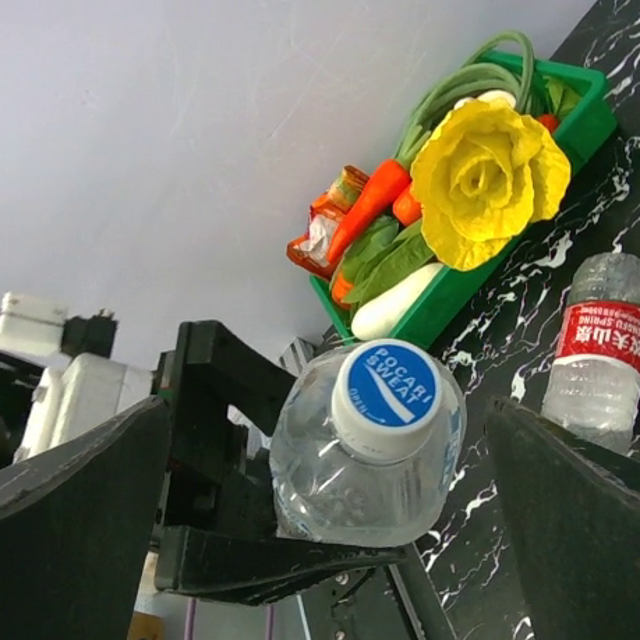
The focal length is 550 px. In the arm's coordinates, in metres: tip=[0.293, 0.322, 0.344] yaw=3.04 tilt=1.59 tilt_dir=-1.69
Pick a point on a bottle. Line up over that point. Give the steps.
Bottle: at (370, 428)
Going straight down, the gripper lands at: (350, 421)
Gap right in the picture ≈ 0.009 m
Gap up in the picture ≈ -0.007 m
Picture right, in the arm's axes = (cos(yaw), sin(yaw)) = (cos(3.04), sin(3.04)) = (-0.995, 0.101)
Picture up, in the arm's axes = (-sin(yaw), cos(yaw)) = (-0.101, -0.995)
Move = gap right * picture right + gap up * picture up = 0.009 * (-0.995, 0.101) + (-0.007) * (-0.101, -0.995) = (-0.008, 0.008) m
Target = tip + move = (0.293, 0.322) + (-0.008, 0.008) = (0.285, 0.330) m
Length of the move = sqrt((-0.008)^2 + 0.008^2) = 0.011 m
Lined up already (within 0.02 m)? 0.011 < 0.02, so yes
